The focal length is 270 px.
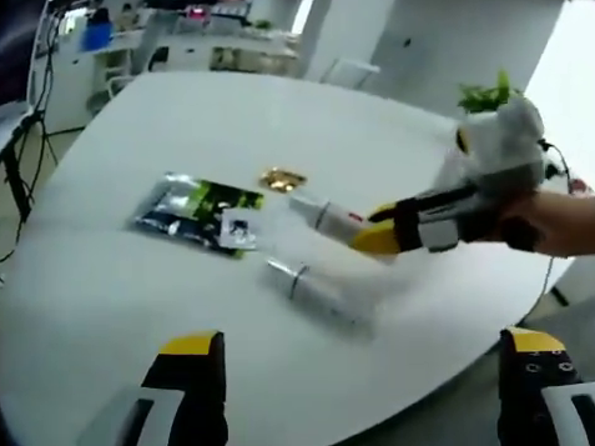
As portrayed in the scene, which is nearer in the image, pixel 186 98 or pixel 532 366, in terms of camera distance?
pixel 532 366

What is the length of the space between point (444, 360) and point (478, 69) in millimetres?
2890

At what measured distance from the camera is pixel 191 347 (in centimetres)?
9.2

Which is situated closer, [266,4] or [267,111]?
[267,111]

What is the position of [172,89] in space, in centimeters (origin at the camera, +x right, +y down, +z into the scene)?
(-41.2, -40.2, 68.5)

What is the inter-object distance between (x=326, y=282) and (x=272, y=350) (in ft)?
0.322

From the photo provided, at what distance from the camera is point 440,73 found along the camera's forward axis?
2.286m

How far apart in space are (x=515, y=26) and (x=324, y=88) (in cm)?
230.0

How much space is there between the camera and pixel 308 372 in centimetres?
19.9

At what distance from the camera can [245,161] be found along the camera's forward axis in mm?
433

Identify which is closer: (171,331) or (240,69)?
(171,331)

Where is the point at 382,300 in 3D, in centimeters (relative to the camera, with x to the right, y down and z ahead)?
(9.1, 8.6, 27.1)

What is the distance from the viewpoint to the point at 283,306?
24.7 cm

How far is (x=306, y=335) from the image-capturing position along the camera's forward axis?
227mm

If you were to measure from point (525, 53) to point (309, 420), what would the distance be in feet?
9.578

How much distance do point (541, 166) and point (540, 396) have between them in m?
0.182

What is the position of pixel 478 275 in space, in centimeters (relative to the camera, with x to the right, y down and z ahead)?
(27.2, 8.3, 32.9)

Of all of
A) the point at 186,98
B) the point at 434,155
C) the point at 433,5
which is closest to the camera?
the point at 186,98

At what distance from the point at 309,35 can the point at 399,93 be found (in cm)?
136.2

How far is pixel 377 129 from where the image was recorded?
748 millimetres

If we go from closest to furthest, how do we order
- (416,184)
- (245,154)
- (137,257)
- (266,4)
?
(137,257) → (245,154) → (416,184) → (266,4)

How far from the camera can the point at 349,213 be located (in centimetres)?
24.8

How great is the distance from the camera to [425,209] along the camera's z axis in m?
0.241
